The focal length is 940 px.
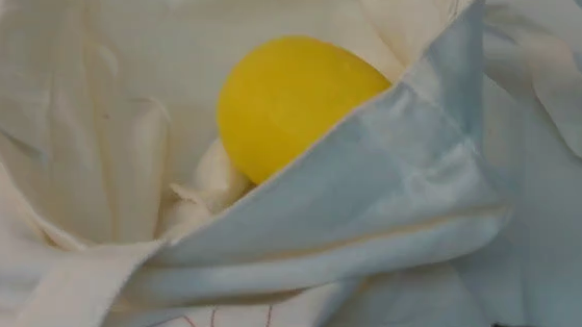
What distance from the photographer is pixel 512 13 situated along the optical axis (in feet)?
1.449

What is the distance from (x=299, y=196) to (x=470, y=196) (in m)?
0.050

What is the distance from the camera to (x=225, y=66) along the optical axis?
0.439 metres

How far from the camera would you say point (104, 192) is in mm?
358

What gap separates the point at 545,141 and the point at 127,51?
187mm

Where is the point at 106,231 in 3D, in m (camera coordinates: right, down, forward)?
(-0.063, 0.024, 0.344)

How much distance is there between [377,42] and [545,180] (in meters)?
0.101

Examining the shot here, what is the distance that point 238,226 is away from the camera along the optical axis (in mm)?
235

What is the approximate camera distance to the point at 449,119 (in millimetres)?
252

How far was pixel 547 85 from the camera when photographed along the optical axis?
0.420m

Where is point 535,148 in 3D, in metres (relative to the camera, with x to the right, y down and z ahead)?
(0.103, -0.006, 0.392)

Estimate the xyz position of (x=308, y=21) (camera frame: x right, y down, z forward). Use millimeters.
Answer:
(8, -65, 435)

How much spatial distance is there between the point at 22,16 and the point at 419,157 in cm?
19.2

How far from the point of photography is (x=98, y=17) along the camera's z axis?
421 mm

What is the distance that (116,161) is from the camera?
1.272 feet

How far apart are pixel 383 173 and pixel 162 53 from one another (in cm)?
20.9

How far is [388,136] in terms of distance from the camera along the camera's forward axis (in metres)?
0.247
